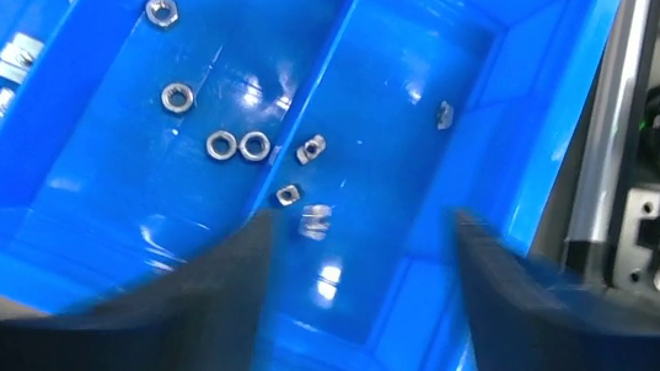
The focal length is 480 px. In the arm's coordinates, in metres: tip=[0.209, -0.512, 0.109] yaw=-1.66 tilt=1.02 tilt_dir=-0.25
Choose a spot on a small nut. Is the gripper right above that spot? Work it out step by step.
Small nut: at (161, 9)
Going straight down, the gripper lands at: (318, 220)
Offset right in the image ≈ -0.074 m
Offset up in the image ≈ 0.097 m
Image right, in the arm's axes = (cos(yaw), sin(yaw)) = (cos(-1.66), sin(-1.66)) = (-0.089, -0.996)
Image up, in the arm's axes = (-sin(yaw), cos(yaw)) = (0.996, -0.089)
Move = offset right × image right + offset up × image up = -0.074 × (-0.089, -0.996) + 0.097 × (0.996, -0.089) = (0.103, 0.065) m
Goal = tip + move = (0.209, -0.512) + (0.103, 0.065) = (0.312, -0.447) m
Distance to move = √(0.103² + 0.065²) = 0.122 m
Lined up (within 0.02 m)? 0.122 ≥ 0.02, so no
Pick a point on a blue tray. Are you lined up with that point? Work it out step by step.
Blue tray: at (481, 3)
Going straight down, the gripper lands at: (318, 220)
Offset right in the image ≈ 0.080 m
Offset up in the image ≈ 0.110 m
Image right, in the arm's axes = (cos(yaw), sin(yaw)) = (cos(-1.66), sin(-1.66)) = (-0.089, -0.996)
Image up, in the arm's axes = (-sin(yaw), cos(yaw)) = (0.996, -0.089)
Move = offset right × image right + offset up × image up = 0.080 × (-0.089, -0.996) + 0.110 × (0.996, -0.089) = (0.102, -0.089) m
Goal = tip + move = (0.209, -0.512) + (0.102, -0.089) = (0.311, -0.601) m
Distance to move = √(0.102² + (-0.089)²) = 0.135 m
Lined up (within 0.02 m)? 0.135 ≥ 0.02, so no
